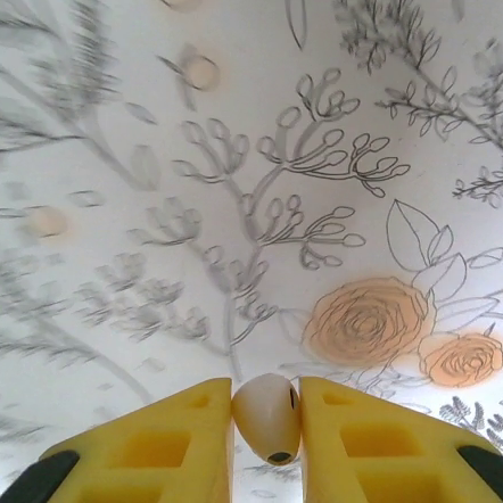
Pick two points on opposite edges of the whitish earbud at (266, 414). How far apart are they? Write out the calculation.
Physical span ≈ 1.6 cm
Opposite edges: (266, 374), (266, 461)
Span in pixels = 461 − 374 = 87 px
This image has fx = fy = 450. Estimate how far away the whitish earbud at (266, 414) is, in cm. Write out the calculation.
Distance from the camera = focal length × physical span ÷ span in pixels = 450 × 1.6 ÷ 87 = 8.3 cm
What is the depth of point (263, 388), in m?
0.086
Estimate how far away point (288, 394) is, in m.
0.087
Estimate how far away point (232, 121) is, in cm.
9.9
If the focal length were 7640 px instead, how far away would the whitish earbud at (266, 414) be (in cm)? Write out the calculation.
Distance from the camera = focal length × physical span ÷ span in pixels = 7640 × 1.6 ÷ 87 = 140.5 cm
